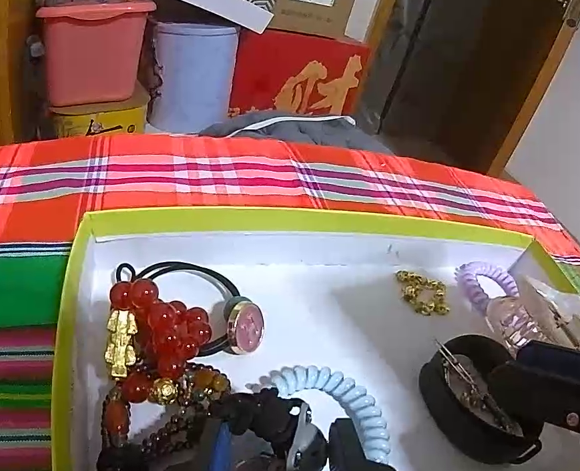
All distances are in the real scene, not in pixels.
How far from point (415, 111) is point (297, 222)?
1.894m

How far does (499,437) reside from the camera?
0.136m

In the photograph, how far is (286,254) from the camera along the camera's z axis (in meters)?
0.203

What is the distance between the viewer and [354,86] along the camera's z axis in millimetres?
1147

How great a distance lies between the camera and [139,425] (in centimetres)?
12.2

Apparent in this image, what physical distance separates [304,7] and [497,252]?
2.924 feet

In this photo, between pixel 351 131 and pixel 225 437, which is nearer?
pixel 225 437

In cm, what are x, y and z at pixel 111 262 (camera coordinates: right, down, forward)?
(-7.9, 1.0, 17.1)

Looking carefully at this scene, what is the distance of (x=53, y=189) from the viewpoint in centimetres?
21.8

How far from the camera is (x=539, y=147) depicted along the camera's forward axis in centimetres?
167.8

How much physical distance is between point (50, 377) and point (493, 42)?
2.095 metres

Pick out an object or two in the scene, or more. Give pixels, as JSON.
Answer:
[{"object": "light-blue coil tie", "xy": [354, 398]}, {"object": "black band", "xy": [454, 431]}]

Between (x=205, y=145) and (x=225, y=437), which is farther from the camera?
(x=205, y=145)

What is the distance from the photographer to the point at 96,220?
16.2 centimetres

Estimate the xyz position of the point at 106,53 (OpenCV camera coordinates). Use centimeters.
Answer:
(-33.1, -35.7, 66.2)

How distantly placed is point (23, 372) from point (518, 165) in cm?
211.9

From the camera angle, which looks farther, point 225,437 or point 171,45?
point 171,45

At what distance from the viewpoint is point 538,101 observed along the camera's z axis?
0.972 meters
